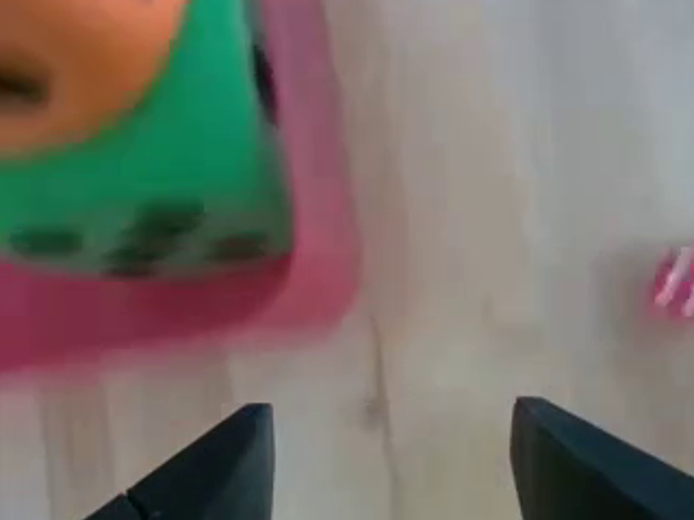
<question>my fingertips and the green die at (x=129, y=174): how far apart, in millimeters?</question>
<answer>My estimate: 74 mm.</answer>
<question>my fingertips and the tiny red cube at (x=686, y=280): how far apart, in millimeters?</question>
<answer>My estimate: 101 mm.</answer>
